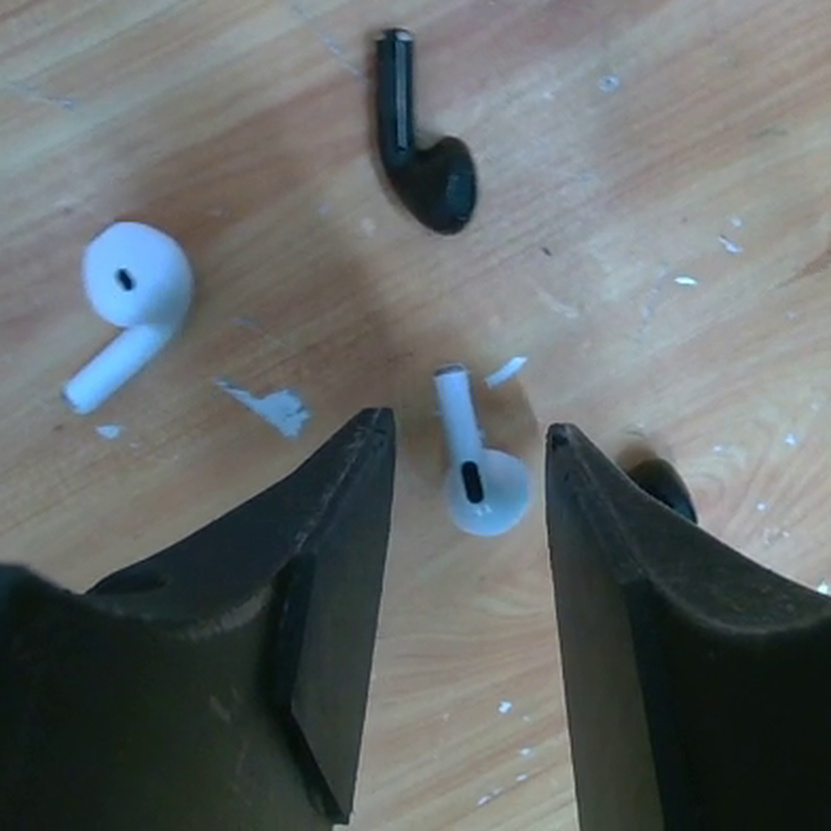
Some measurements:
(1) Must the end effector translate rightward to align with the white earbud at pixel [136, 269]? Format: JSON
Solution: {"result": false}
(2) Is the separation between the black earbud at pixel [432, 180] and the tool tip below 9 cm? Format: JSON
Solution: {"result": true}
